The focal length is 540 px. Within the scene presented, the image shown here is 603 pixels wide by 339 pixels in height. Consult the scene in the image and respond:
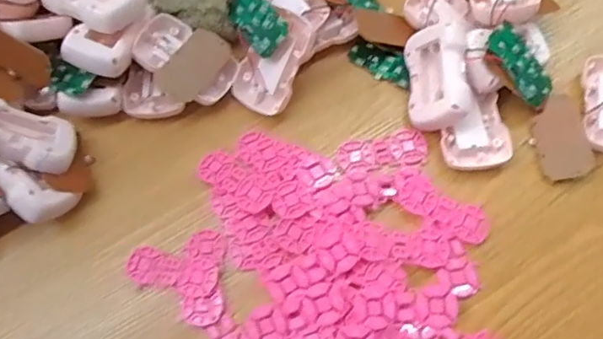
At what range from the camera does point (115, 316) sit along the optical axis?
1.366 feet

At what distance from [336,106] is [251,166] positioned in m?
0.094

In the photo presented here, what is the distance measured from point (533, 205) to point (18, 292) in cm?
42.4

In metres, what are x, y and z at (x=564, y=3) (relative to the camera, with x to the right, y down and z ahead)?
(0.248, -0.157, 0.515)

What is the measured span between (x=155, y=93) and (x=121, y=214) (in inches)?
4.28

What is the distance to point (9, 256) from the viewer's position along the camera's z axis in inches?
17.16

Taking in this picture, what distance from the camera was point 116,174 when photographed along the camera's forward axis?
46.3cm

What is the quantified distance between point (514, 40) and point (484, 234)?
16.4 centimetres

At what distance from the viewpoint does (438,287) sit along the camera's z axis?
41.1 cm

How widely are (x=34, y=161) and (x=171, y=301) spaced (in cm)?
15.3

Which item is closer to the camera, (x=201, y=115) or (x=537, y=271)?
(x=537, y=271)

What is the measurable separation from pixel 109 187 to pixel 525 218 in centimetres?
34.8

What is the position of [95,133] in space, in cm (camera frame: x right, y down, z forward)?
(-18.5, -3.2, 47.7)

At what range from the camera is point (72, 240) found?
44.1cm

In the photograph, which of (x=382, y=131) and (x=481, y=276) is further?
(x=382, y=131)

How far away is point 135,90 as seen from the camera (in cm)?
47.4

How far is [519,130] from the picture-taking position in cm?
46.6

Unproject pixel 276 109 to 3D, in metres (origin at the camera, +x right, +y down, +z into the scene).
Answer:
(-0.022, -0.052, 0.462)

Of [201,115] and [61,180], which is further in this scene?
[201,115]

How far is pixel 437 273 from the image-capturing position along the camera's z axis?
16.64 inches

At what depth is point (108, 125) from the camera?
47.9 cm
